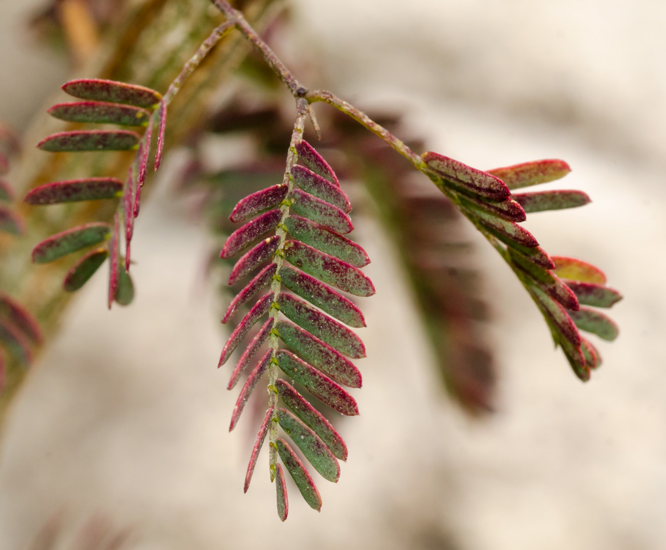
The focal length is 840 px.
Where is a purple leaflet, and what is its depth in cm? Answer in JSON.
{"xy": [129, 210], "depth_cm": 5.2}
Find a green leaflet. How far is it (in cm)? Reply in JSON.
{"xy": [309, 445], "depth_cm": 4.8}
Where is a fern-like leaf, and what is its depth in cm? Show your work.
Location: (302, 321)
Edge pixels: (285, 517), (299, 117)
Size in pixels = √((299 - 285)² + (517 - 117)²) = 400 px
True size ≈ 2.3 cm
Distance from the camera = focal length × true size / size in pixels = 840 × 2.3 / 400 = 4.8 cm
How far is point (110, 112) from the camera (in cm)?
5.5
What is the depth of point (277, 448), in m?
0.05
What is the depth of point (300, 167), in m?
0.05
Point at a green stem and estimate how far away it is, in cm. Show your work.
Location: (276, 281)
Edge pixels: (271, 480), (300, 97)
Size in pixels = √((300 - 271)² + (480 - 97)²) = 384 px
True size ≈ 2.2 cm
Distance from the camera = focal length × true size / size in pixels = 840 × 2.2 / 384 = 4.8 cm
